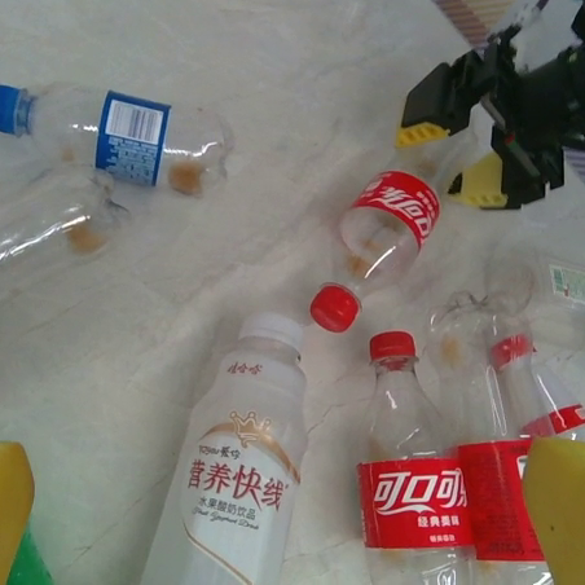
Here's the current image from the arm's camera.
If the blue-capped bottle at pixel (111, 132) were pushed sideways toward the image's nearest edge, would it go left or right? left
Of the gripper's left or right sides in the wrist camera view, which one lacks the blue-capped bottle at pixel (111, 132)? right
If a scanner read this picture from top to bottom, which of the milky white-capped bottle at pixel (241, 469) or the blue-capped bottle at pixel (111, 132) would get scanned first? the blue-capped bottle
